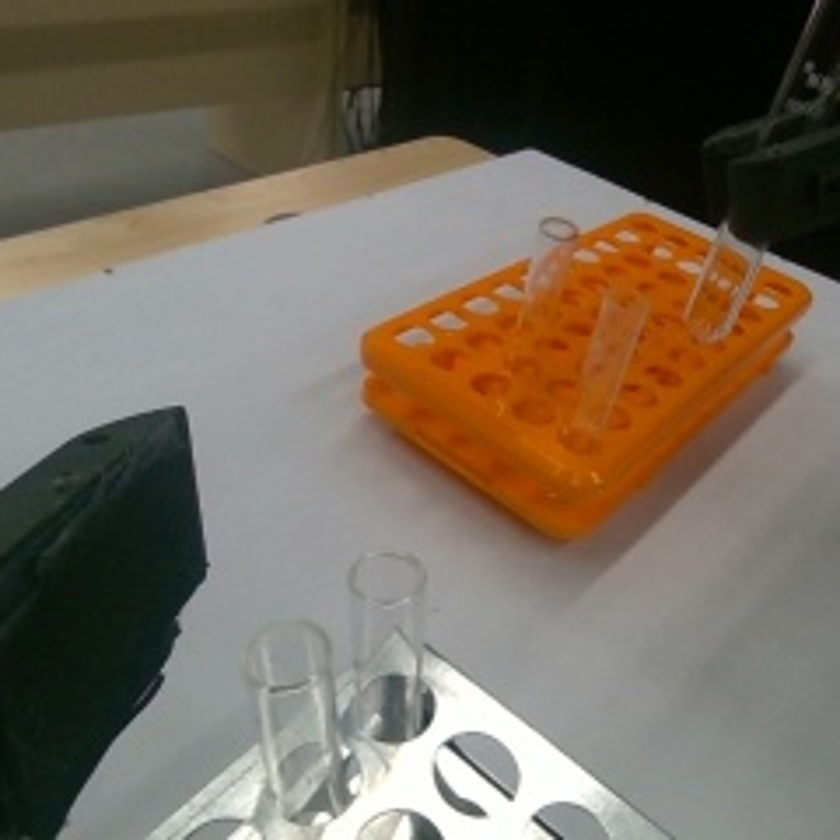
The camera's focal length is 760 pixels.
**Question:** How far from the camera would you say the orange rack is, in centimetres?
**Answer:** 29.5

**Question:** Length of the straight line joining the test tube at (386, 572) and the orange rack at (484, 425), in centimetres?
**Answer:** 14.7

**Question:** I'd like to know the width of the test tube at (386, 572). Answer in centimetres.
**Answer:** 1.3

